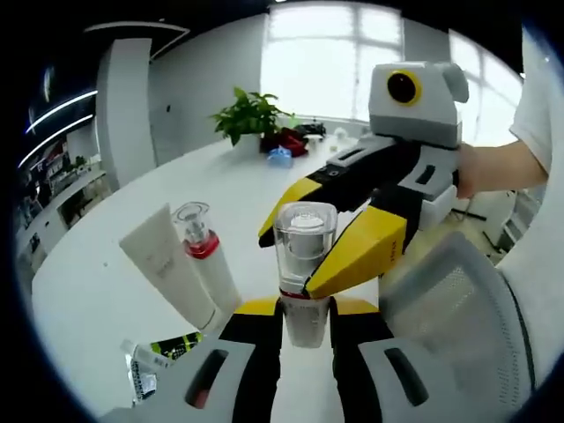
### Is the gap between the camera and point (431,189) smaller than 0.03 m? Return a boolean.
False

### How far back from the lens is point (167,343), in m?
Approx. 0.171 m

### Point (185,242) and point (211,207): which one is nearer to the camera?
Point (185,242)

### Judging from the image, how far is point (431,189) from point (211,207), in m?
Approx. 0.522 m

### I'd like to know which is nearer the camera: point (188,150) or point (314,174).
Point (314,174)

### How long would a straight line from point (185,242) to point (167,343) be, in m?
Approx. 0.173 m

